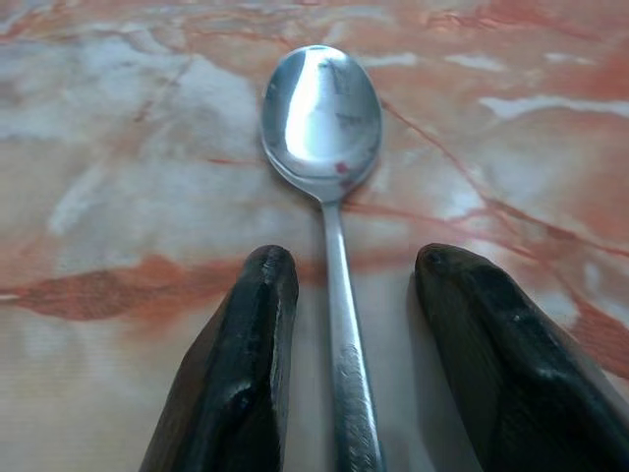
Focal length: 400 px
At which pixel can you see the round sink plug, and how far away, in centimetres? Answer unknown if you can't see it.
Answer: unknown
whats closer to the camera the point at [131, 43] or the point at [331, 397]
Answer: The point at [331, 397].
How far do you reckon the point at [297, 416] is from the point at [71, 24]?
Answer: 23 centimetres.
